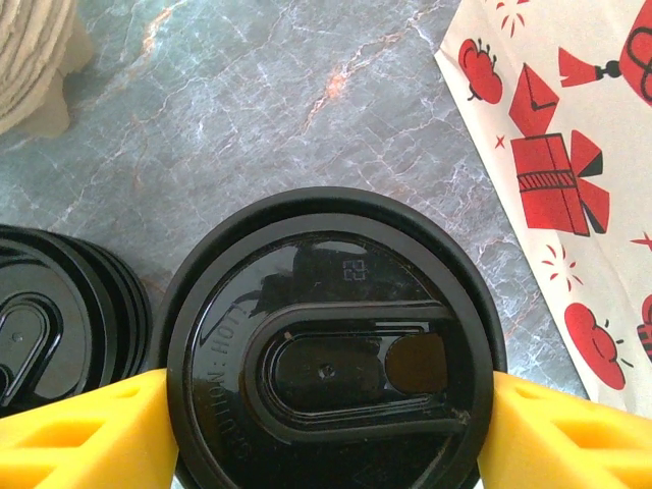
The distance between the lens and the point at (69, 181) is 22 cm.
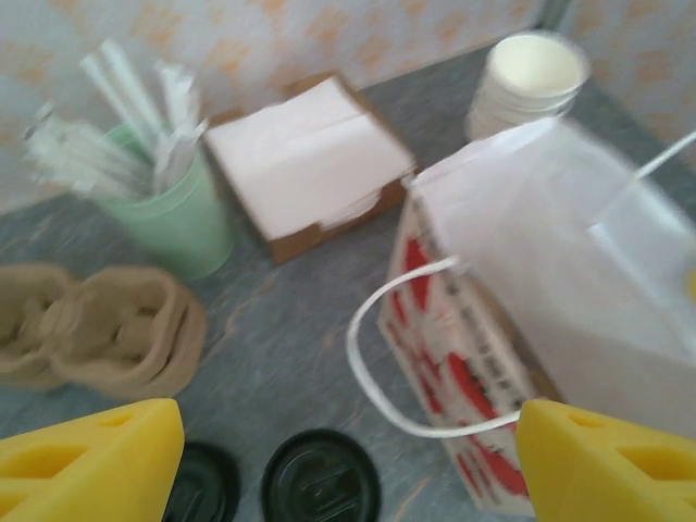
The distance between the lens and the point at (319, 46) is 60 cm.
